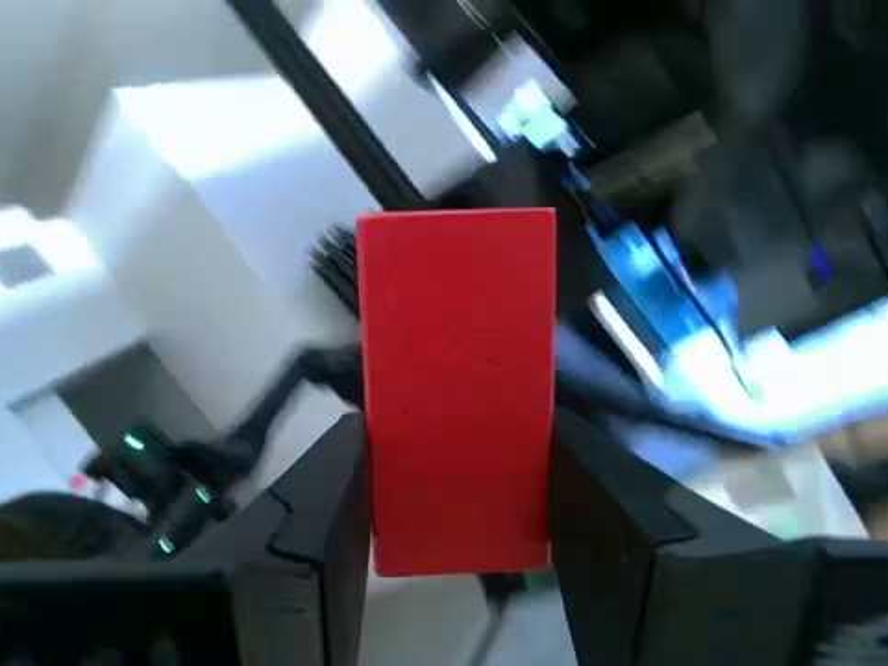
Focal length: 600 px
> For my lab report, what is the width of the red block in meters?
0.029
> How long is the red block please in meters?
0.058
